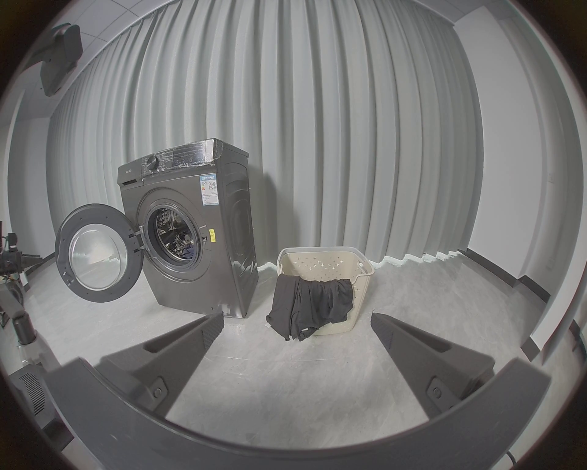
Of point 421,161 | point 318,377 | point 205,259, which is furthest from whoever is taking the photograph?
point 421,161

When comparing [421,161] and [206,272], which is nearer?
[206,272]

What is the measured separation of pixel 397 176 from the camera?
3.434 ft

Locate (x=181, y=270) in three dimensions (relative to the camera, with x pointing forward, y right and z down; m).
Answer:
(0.657, -0.544, 0.173)

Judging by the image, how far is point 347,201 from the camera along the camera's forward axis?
1.13m

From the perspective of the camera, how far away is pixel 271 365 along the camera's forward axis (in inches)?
20.95

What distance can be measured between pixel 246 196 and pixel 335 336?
85.7 cm

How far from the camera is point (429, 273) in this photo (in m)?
1.07

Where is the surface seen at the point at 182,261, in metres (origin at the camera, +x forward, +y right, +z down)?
(0.712, -0.579, 0.141)

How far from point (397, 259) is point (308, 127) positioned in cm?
130.0

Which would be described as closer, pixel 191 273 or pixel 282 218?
pixel 191 273

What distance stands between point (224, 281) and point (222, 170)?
1.547 feet

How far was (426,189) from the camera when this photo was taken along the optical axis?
1047mm

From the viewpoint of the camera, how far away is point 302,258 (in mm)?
791

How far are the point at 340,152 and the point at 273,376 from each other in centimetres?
124.9

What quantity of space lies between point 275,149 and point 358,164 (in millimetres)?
575

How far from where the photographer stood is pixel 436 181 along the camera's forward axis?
3.273 ft

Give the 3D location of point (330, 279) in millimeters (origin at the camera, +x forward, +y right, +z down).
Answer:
(834, 194, 245)

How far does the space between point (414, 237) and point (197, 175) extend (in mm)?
1615

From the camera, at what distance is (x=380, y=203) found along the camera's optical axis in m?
1.11

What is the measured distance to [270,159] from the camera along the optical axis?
3.260ft

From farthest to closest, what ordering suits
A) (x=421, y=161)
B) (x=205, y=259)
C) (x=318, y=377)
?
(x=421, y=161) > (x=205, y=259) > (x=318, y=377)

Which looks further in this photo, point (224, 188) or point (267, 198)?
point (267, 198)
